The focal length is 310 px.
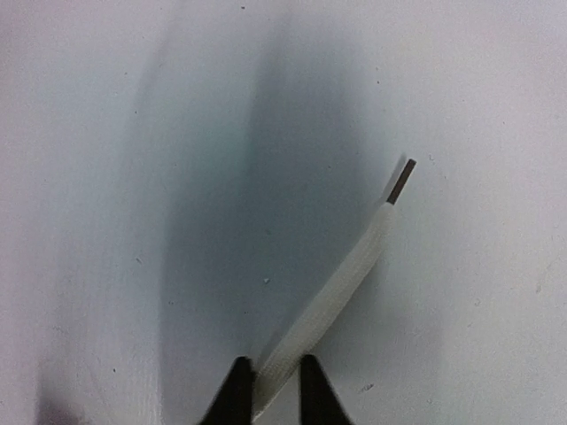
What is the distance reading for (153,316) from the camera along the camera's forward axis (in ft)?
0.338

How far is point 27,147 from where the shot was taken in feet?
0.407

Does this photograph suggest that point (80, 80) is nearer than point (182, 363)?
No

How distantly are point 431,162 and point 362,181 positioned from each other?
0.028m

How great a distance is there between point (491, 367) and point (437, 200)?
0.226 feet

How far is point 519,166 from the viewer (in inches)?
3.80

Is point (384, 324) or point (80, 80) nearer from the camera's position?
point (384, 324)

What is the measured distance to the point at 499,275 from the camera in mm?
92

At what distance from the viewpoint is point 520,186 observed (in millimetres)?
95

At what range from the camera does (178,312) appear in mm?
102

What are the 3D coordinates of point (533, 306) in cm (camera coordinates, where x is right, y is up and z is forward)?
(10.2, -3.7, 8.7)

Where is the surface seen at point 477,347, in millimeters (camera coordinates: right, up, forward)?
(74, -50, 89)

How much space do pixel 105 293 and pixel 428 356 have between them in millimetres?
124

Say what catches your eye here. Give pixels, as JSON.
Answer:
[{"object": "white lace", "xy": [345, 283]}]

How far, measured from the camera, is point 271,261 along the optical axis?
0.102 meters

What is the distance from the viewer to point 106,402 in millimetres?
99

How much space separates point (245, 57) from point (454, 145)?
0.298 feet

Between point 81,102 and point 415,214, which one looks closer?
point 415,214
